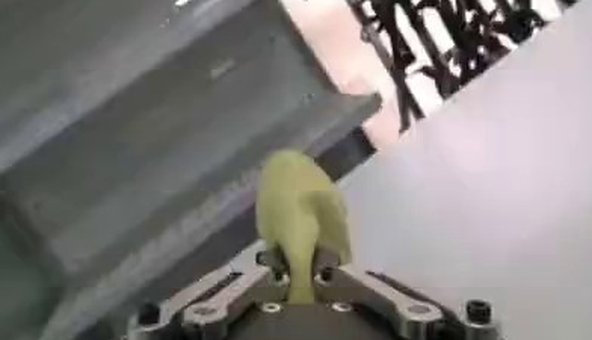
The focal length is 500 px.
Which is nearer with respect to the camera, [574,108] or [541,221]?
[541,221]

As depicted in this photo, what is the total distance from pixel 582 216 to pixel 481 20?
3.538 ft

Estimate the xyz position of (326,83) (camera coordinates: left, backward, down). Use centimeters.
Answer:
(-8.8, -144.4, -25.1)

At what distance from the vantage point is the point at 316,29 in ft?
4.746

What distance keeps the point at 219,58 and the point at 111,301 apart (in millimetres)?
700

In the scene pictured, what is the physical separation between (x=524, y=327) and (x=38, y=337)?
106.5 centimetres

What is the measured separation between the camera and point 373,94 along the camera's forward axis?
111.4 cm

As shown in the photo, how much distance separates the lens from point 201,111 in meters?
1.378

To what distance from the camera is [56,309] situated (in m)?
1.158

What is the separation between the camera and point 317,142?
108.3 cm

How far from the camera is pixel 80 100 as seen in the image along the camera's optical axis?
0.956 metres

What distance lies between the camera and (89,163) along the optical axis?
4.340ft

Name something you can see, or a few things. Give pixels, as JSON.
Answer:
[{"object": "green fabric", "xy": [301, 219]}]

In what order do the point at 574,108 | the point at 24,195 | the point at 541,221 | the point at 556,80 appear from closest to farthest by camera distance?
the point at 541,221 → the point at 574,108 → the point at 556,80 → the point at 24,195

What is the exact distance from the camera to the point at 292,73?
142.8 centimetres

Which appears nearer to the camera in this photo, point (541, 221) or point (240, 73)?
point (541, 221)

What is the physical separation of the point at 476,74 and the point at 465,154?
0.833m

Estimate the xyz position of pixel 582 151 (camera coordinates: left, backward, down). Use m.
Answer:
(-0.213, -0.383, -0.014)
